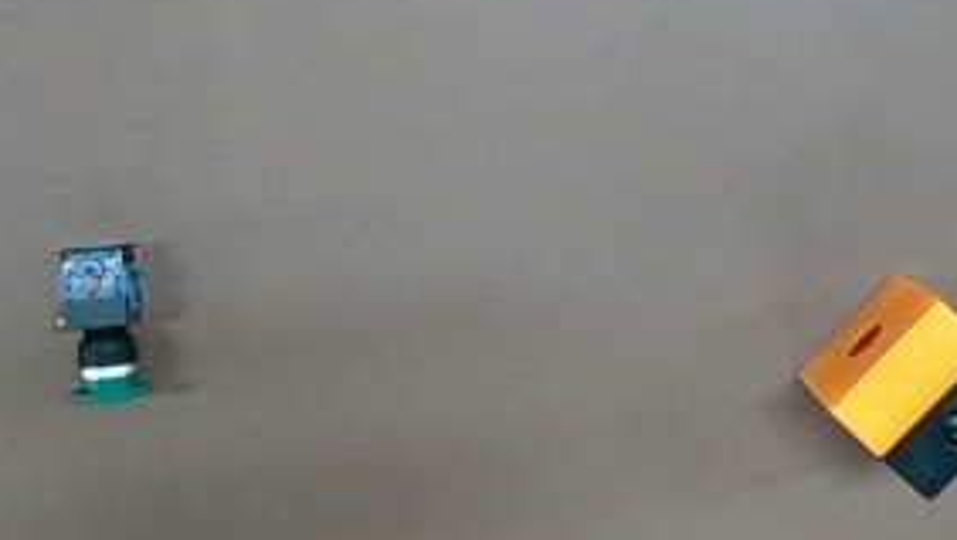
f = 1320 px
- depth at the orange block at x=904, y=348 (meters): 0.59
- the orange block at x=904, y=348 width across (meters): 0.07
